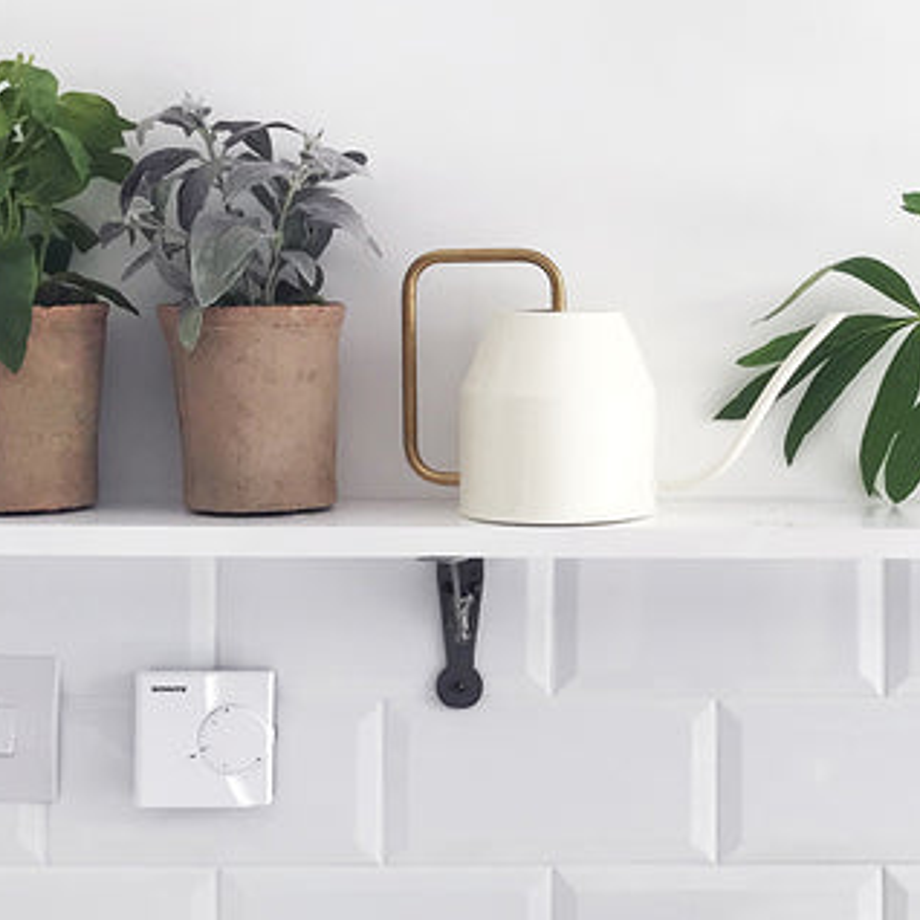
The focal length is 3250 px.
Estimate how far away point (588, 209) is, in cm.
194.9
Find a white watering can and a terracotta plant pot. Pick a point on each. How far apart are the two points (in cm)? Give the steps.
White watering can: pixel (559, 409), depth ≈ 180.8 cm
Terracotta plant pot: pixel (18, 415), depth ≈ 182.5 cm
Difference in the image plane ≈ 30.5 cm
Depth difference = 182.5 - 180.8 = 1.7 cm
Straight-line distance = sqrt(difference in the image plane^2 + depth difference^2) = sqrt(30.5^2 + 1.7^2) = 30.5 cm
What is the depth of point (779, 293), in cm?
194.8
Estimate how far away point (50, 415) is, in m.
1.832
